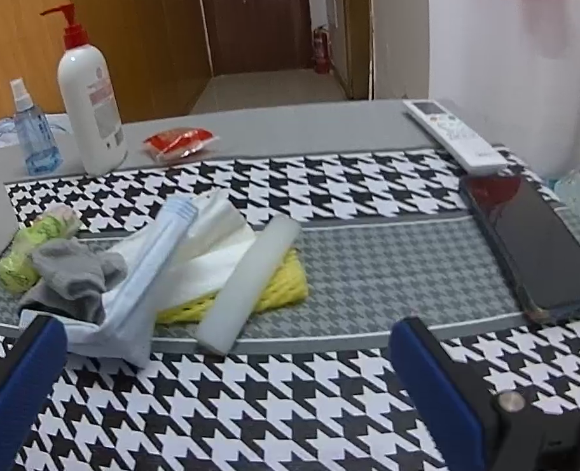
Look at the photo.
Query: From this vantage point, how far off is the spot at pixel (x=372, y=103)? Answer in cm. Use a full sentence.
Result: Measured from the camera, the spot at pixel (x=372, y=103) is 53.1 cm away.
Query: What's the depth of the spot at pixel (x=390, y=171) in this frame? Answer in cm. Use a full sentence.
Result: Along the camera's viewing axis, the spot at pixel (x=390, y=171) is 36.7 cm out.
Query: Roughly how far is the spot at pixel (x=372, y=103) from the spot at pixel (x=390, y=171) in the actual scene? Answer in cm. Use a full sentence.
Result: The vector from the spot at pixel (x=372, y=103) to the spot at pixel (x=390, y=171) has a length of 20.8 cm.
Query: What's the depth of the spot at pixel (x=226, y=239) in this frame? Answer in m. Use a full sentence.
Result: Seen from the camera, the spot at pixel (x=226, y=239) lies at a depth of 0.254 m.
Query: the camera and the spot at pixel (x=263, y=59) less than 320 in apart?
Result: yes
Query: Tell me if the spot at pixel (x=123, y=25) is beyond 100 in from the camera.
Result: no
